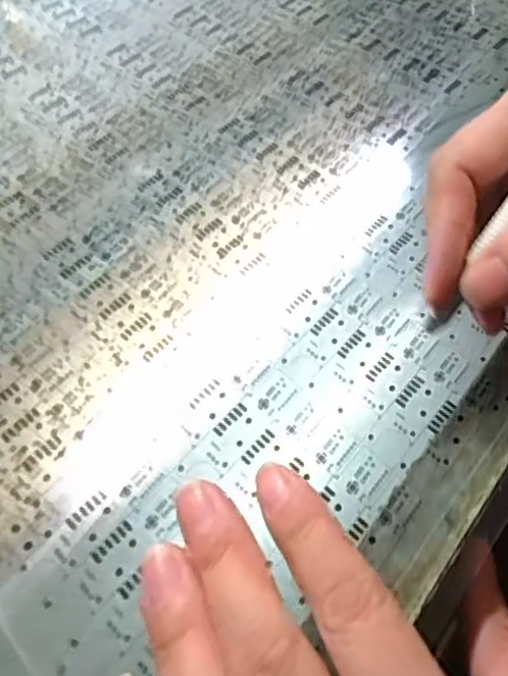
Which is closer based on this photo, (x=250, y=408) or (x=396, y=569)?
(x=396, y=569)

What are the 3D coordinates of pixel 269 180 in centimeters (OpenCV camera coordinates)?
(0.6, -6.6, 26.3)

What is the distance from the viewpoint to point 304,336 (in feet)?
0.750

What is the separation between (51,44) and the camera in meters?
0.333

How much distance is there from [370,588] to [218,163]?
0.171 meters

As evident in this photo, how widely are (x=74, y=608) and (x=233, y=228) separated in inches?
4.89

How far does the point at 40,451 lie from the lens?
23.0cm

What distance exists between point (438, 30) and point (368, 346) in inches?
7.20

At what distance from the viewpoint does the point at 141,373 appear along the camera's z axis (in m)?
0.235

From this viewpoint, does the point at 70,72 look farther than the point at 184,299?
Yes

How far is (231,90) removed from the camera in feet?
0.965

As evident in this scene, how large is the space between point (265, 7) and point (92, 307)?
0.629 ft

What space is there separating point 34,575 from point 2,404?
0.054 metres

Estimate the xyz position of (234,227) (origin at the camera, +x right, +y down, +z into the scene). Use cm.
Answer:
(-0.8, -4.4, 25.5)

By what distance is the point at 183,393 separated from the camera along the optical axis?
229 mm

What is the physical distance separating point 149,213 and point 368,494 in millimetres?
138

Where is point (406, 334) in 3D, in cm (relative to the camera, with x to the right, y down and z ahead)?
(5.3, -0.1, 22.2)

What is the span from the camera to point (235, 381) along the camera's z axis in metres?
0.227

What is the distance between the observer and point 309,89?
285 mm

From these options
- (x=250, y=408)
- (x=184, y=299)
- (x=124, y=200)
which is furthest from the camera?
(x=124, y=200)

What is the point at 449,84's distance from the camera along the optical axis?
0.893 feet

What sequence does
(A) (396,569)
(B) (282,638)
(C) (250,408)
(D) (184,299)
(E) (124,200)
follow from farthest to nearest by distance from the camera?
(E) (124,200), (D) (184,299), (C) (250,408), (A) (396,569), (B) (282,638)

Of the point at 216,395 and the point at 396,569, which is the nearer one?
the point at 396,569
